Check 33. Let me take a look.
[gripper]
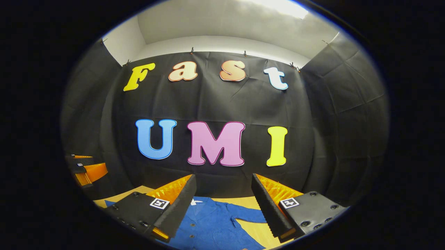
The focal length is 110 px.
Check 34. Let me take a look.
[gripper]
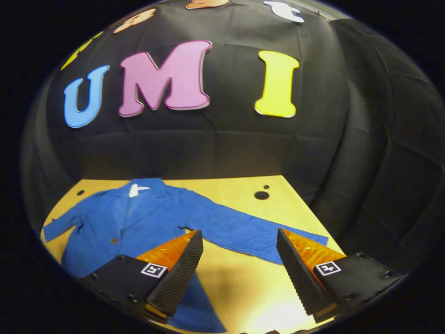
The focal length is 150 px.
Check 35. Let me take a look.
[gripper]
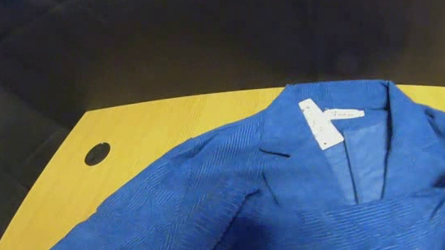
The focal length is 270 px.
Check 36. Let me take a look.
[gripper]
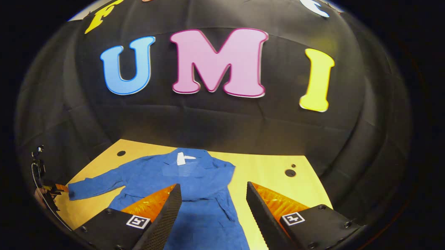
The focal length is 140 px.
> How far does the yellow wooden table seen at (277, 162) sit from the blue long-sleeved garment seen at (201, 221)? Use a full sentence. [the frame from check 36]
The 3D distance between the blue long-sleeved garment seen at (201, 221) and the yellow wooden table seen at (277, 162) comes to 458 millimeters.
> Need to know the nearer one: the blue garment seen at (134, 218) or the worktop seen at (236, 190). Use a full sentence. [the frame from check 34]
In the comparison between the blue garment seen at (134, 218) and the worktop seen at (236, 190), the closer to the camera is the blue garment.
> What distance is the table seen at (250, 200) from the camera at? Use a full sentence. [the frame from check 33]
The distance between the lens and the table seen at (250, 200) is 605 millimeters.
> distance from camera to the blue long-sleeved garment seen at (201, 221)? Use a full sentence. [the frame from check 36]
Looking through the camera, the blue long-sleeved garment seen at (201, 221) is about 276 millimeters away.
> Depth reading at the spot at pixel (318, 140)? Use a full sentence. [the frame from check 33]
The spot at pixel (318, 140) lies at roughly 672 millimeters from the camera.
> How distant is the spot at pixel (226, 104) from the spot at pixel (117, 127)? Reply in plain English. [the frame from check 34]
Straight-line distance, the spot at pixel (117, 127) to the spot at pixel (226, 104): 474 millimeters.
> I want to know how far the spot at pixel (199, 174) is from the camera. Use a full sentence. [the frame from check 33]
The spot at pixel (199, 174) has a depth from the camera of 676 millimeters.
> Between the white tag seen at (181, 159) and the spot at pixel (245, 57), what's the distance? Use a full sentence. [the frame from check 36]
Measured point to point, the white tag seen at (181, 159) and the spot at pixel (245, 57) are 538 millimeters apart.
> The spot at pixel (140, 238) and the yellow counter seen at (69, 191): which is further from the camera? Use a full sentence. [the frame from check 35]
Of the two, the spot at pixel (140, 238) and the yellow counter seen at (69, 191), the farther is the yellow counter seen at (69, 191).
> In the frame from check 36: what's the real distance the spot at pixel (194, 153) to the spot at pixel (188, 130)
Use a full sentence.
Measured point to point, the spot at pixel (194, 153) and the spot at pixel (188, 130) are 126 millimeters apart.
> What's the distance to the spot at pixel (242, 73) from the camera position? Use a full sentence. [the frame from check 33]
Measured from the camera, the spot at pixel (242, 73) is 830 millimeters away.
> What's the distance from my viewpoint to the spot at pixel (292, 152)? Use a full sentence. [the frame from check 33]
The camera is separated from the spot at pixel (292, 152) by 697 millimeters.
